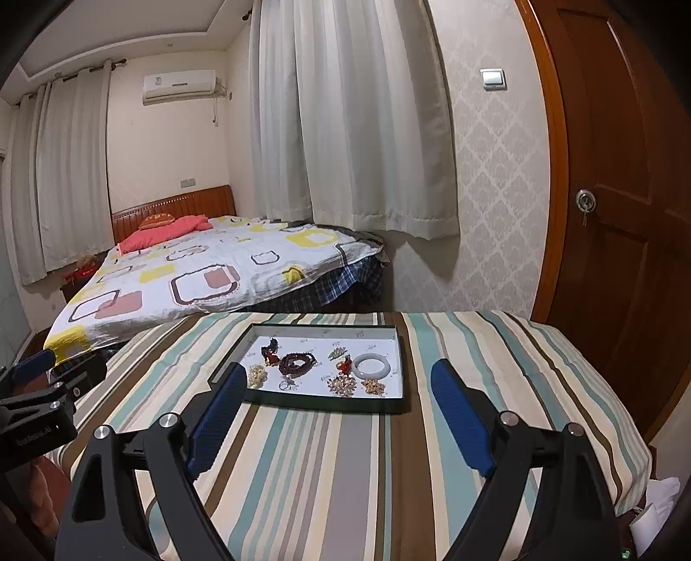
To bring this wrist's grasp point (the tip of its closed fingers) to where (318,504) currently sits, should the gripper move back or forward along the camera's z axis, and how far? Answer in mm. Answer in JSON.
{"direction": "forward", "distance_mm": 111}

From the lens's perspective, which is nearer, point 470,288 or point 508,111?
point 508,111

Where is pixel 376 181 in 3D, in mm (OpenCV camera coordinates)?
(165, -477, 1034)

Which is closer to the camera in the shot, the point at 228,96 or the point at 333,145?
the point at 333,145

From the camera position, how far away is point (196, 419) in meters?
0.073

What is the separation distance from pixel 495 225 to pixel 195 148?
9.519 ft

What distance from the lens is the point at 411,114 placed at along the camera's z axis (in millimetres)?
737

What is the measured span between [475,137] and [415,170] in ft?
0.850

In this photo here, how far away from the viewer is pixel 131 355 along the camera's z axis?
20.61 inches

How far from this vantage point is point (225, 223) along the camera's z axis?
2290 mm

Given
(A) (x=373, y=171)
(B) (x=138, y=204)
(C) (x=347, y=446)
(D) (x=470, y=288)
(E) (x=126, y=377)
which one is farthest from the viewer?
(B) (x=138, y=204)

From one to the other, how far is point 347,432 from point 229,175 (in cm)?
302.1

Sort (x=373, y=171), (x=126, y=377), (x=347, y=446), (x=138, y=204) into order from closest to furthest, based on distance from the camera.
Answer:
(x=347, y=446)
(x=126, y=377)
(x=373, y=171)
(x=138, y=204)

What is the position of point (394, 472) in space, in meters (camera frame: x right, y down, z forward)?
(0.072, 0.224, 0.275)

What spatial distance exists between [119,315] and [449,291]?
1.223 m

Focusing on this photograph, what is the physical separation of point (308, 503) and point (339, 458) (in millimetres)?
79

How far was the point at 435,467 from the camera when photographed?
0.270 metres

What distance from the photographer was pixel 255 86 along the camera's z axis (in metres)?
1.430

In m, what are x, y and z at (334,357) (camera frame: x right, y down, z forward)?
(-0.005, 0.123, 0.509)

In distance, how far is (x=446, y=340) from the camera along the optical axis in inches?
20.39

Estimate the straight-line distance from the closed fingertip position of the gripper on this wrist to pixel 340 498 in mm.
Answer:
237

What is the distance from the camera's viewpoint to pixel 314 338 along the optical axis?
57.6cm

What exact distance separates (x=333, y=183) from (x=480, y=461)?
1.280 meters

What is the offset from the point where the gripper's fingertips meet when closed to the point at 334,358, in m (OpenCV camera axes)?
(-0.007, 0.088, 0.378)

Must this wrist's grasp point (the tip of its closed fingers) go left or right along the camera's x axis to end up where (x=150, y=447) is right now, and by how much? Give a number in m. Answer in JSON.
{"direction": "left", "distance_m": 0.058}

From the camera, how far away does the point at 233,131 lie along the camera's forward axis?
7.399 feet

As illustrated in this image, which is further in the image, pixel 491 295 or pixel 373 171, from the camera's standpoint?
pixel 373 171
